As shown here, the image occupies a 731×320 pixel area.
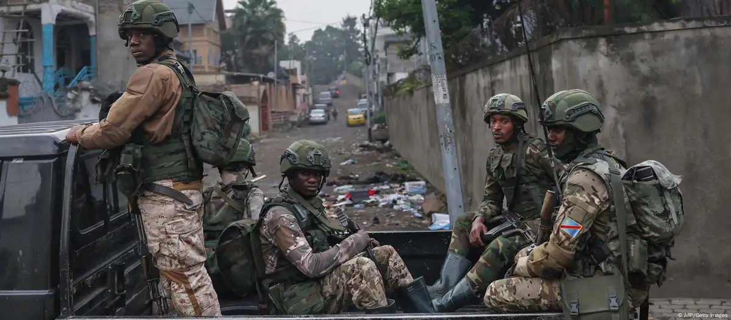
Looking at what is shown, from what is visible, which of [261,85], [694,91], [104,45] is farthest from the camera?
[261,85]

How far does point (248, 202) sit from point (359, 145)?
19618 mm

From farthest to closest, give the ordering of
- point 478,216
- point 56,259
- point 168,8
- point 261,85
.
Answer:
point 261,85 → point 478,216 → point 168,8 → point 56,259

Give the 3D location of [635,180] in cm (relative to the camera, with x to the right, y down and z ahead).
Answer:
(111, 9, 246)

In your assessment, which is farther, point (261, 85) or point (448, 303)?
point (261, 85)

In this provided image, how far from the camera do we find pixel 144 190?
2.80 m

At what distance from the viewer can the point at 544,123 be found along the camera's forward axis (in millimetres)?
2758

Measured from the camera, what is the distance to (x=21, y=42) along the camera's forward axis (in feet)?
72.1

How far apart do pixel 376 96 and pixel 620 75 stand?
122 ft

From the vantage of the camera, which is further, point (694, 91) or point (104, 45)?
point (104, 45)

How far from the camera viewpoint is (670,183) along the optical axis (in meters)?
2.42

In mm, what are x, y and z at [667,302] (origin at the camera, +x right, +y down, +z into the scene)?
(2547, 1198, 5023)

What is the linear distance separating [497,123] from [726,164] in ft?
8.17

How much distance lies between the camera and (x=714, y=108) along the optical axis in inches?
196

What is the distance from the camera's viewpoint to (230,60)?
167ft

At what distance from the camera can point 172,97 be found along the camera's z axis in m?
2.84

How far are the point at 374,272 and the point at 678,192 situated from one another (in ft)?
4.56

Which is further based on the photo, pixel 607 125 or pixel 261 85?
pixel 261 85

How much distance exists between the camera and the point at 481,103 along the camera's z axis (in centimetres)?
802

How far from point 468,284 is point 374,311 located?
1.92 ft

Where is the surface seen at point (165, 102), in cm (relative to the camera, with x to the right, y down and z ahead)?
(-95, -27, 282)

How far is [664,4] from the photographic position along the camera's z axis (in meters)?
5.25

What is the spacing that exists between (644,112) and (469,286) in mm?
2838
